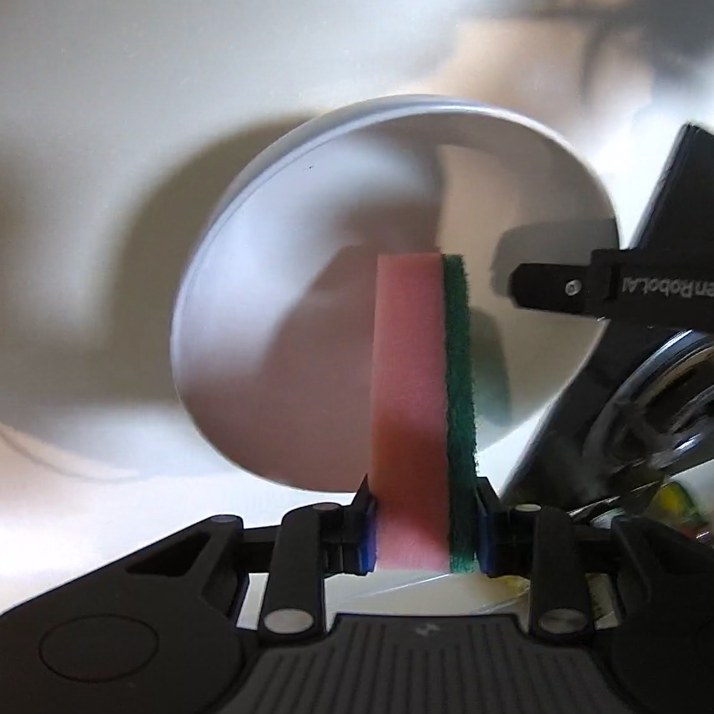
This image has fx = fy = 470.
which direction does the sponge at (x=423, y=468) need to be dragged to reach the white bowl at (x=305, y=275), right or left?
Left.

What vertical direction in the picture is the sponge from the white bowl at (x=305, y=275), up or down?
Down.

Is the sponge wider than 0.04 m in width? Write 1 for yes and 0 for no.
0

